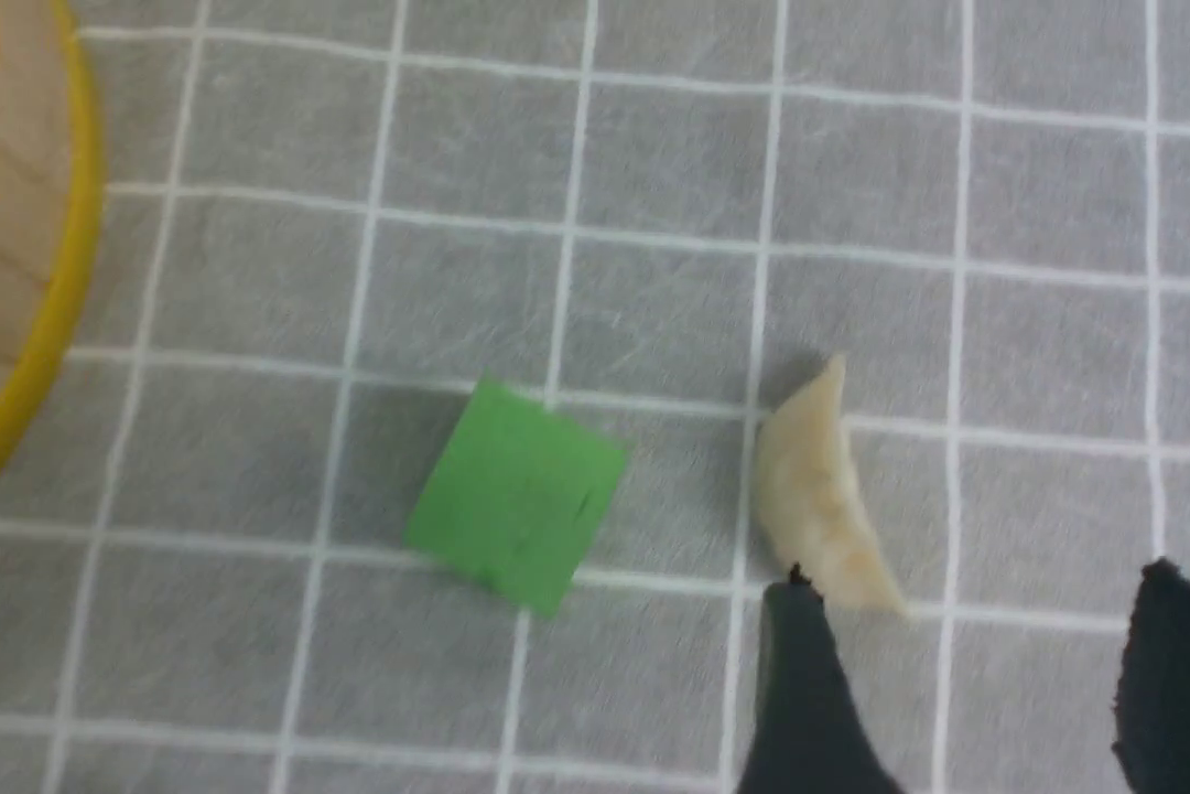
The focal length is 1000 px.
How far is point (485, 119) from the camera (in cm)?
25.4
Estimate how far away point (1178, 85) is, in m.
0.260
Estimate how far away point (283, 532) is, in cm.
23.1
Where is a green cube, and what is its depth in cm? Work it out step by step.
Position in the image: (514, 503)
Edge pixels: (475, 579), (558, 415)
Span in the image = √((558 − 475)² + (579 − 415)²) = 184 px
Physical span ≈ 3.7 cm
Depth = focal length × physical span ÷ span in the image = 1000 × 3.7 ÷ 184 = 20.1 cm
